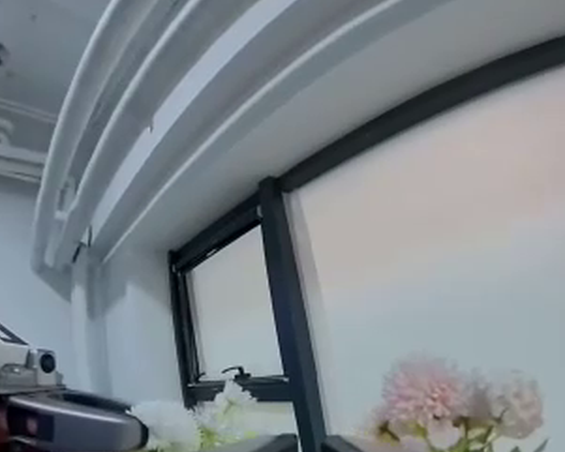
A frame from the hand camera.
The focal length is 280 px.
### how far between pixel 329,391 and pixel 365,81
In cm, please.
110.6 cm

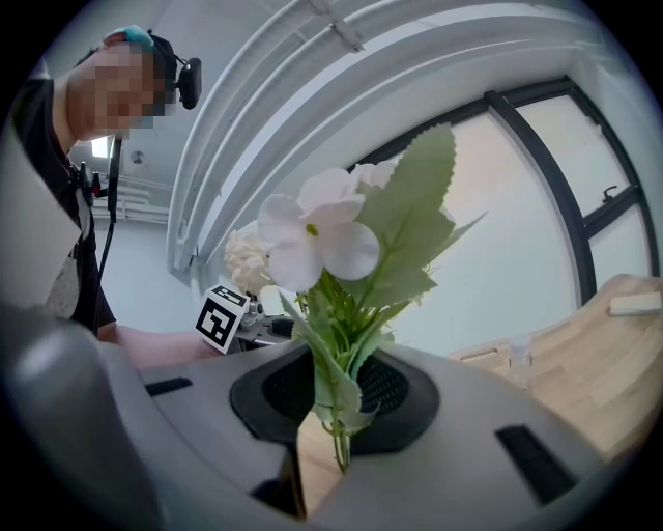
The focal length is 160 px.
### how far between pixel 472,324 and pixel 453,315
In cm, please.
11.9 cm

